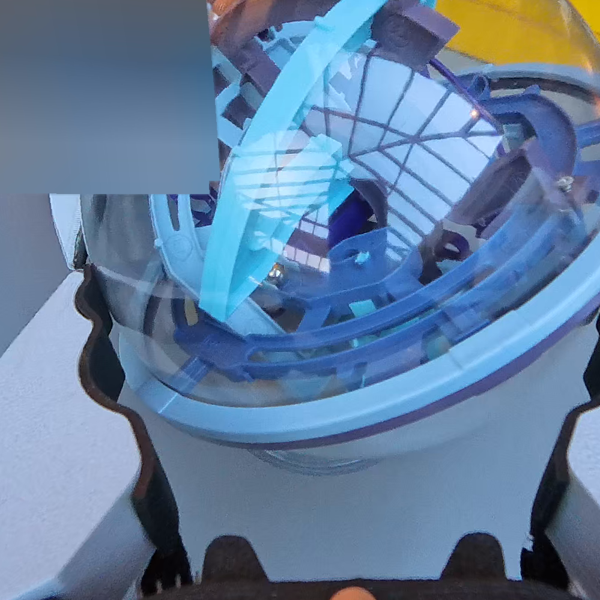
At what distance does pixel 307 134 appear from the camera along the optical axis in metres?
0.100

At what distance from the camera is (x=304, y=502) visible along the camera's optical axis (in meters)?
0.209

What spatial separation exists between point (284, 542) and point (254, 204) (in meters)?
0.155

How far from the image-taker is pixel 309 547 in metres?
0.200

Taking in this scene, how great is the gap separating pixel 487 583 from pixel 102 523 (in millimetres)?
49

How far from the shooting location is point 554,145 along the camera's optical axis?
99mm

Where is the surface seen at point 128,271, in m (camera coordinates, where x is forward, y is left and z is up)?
(0.116, 0.038, 0.007)

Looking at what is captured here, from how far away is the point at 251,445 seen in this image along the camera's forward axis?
111 mm

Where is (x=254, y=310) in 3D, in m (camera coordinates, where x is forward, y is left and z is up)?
(0.102, 0.009, -0.002)

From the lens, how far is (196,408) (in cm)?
11.1

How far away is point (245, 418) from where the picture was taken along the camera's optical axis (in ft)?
0.331

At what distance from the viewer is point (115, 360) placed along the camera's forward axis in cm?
10.9

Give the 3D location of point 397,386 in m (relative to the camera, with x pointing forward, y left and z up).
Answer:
(0.090, -0.019, -0.016)

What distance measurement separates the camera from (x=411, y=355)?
0.092m
